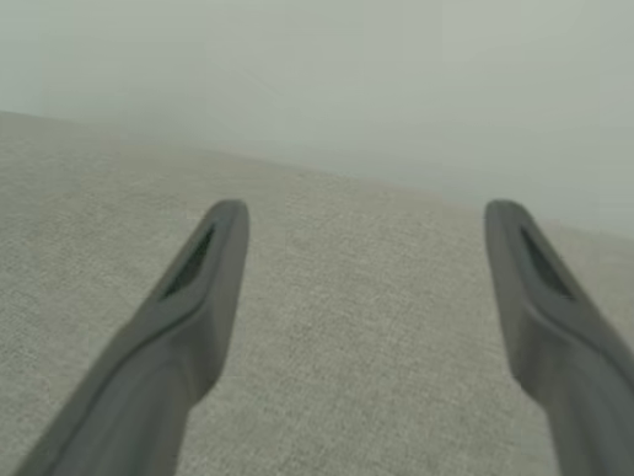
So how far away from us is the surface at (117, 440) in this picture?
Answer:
I'd say 70 millimeters.
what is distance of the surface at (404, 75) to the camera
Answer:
Somewhere near 513 millimeters.
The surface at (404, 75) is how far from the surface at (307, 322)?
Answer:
Roughly 319 millimeters.
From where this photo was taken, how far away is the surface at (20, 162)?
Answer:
Approximately 432 millimeters.
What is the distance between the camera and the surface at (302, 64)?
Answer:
I'd estimate 558 millimeters.
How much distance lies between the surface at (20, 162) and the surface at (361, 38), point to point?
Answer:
My estimate is 289 millimeters.
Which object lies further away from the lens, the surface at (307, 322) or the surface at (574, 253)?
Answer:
The surface at (574, 253) is further.
